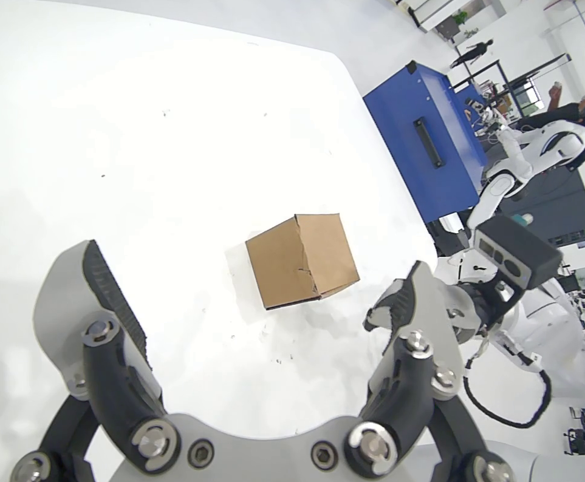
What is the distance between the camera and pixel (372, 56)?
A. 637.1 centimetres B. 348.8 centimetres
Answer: B
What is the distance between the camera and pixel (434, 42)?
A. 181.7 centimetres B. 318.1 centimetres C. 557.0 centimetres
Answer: C
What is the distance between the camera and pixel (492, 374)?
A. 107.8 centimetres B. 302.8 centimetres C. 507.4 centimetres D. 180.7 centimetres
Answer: B
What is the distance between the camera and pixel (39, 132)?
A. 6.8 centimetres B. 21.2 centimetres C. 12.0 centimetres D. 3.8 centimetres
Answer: B
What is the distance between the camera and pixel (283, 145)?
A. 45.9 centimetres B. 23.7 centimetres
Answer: A
